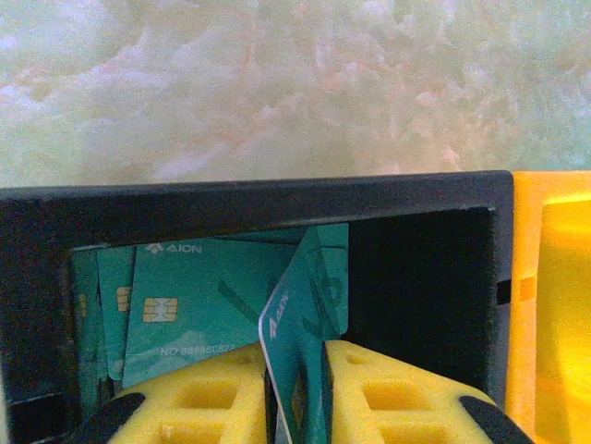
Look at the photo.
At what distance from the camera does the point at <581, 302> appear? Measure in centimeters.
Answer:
19.0cm.
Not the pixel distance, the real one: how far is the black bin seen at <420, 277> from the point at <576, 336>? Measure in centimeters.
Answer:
13.3cm.
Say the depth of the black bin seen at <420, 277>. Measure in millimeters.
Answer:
127mm.
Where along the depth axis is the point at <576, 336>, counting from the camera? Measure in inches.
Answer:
7.6in.
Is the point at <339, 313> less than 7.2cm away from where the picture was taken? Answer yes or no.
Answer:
No.
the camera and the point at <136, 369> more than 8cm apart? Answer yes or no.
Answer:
Yes.
